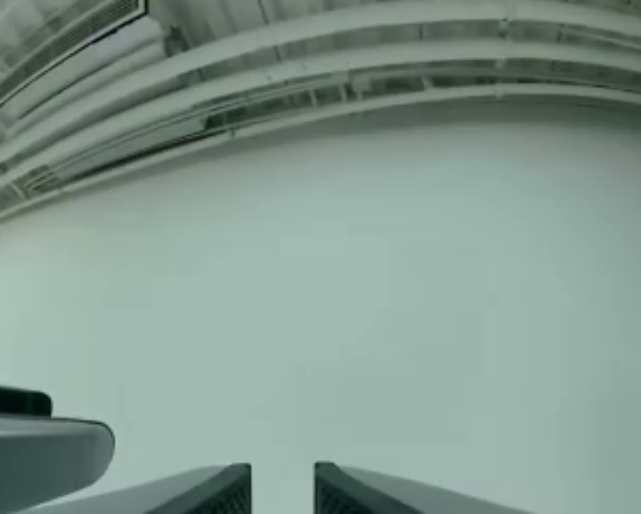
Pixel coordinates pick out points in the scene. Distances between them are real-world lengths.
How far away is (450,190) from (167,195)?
4.356 ft

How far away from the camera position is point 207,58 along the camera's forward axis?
3.843 ft

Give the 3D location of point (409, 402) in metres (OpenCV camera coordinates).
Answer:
(0.244, 0.374, 0.784)

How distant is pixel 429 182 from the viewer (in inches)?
48.18

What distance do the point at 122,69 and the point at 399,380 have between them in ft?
5.497

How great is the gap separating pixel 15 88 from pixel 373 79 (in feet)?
5.957

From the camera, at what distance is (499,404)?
0.736 metres

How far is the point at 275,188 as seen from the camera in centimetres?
138.1

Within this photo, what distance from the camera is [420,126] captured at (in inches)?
56.49

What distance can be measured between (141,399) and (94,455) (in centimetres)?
106.2

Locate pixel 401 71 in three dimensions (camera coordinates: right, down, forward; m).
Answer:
(0.348, -0.784, 1.295)

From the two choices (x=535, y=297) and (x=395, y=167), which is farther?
(x=395, y=167)

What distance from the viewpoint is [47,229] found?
1771 mm

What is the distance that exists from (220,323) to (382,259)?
0.588m

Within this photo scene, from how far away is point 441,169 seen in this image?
125.0 centimetres

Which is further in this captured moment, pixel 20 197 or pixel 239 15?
pixel 20 197

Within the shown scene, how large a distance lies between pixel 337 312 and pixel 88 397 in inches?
40.12

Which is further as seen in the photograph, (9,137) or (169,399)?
(9,137)

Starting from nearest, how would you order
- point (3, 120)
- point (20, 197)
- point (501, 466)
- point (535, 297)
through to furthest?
1. point (501, 466)
2. point (535, 297)
3. point (3, 120)
4. point (20, 197)

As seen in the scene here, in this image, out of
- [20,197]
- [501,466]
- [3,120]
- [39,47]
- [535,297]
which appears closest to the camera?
[501,466]

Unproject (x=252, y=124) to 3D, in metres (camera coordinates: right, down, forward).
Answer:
(-0.305, -0.622, 1.452)

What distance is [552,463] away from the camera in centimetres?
61.7

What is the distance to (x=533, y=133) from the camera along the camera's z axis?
4.236 ft
